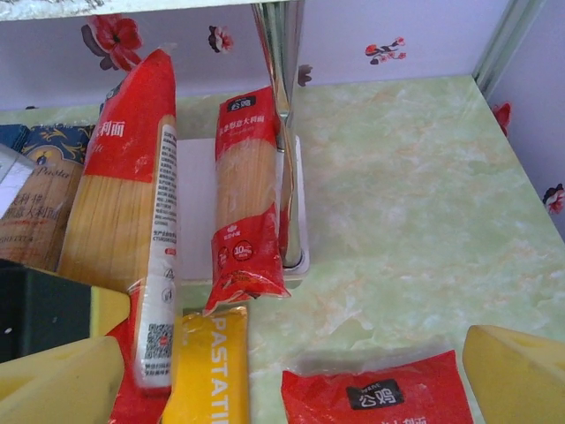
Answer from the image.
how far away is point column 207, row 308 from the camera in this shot Roughly 319 mm
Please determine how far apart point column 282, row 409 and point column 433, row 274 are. Roughly 230 mm
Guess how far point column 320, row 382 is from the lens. Roughly 321 mm
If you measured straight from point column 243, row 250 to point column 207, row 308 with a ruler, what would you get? Roughly 66 mm
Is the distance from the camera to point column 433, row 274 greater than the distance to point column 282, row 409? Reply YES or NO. YES
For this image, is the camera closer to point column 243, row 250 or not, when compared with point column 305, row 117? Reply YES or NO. YES
